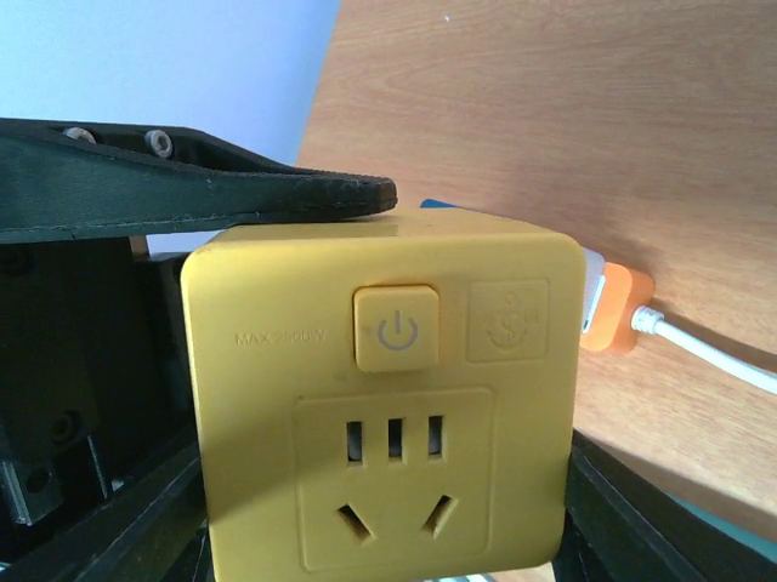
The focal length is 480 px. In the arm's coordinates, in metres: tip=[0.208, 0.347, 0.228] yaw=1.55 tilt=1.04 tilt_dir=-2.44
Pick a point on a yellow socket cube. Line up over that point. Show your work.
Yellow socket cube: at (383, 411)
Spot straight below the gripper: (715, 429)
Gap right in the image ≈ 0.019 m (as if seen from straight overhead; perspective puts the point's pixel left of the landing spot)
Gap up in the image ≈ 0.009 m
Image right, in the arm's axes = (cos(yaw), sin(yaw)) = (cos(1.55), sin(1.55)) = (0.021, 1.000)
Image up, in the arm's axes = (-sin(yaw), cos(yaw)) = (-1.000, 0.021)
Move = gap right * image right + gap up * image up = 0.019 * (0.021, 1.000) + 0.009 * (-1.000, 0.021) = (-0.009, 0.019) m
Goal = tip + move = (0.208, 0.347) + (-0.009, 0.019) = (0.199, 0.366) m
Length of the move = sqrt((-0.009)^2 + 0.019^2) = 0.021 m
Already lined up (within 0.02 m)? 0.021 >= 0.02, so no
